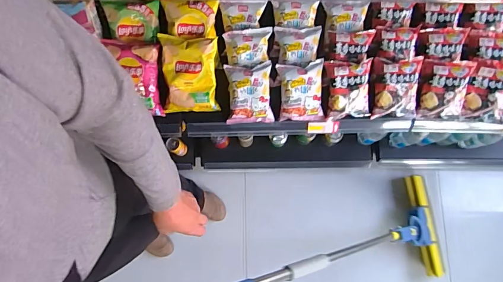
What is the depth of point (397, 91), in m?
0.993
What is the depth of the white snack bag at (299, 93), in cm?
102.2
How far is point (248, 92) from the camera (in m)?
0.996
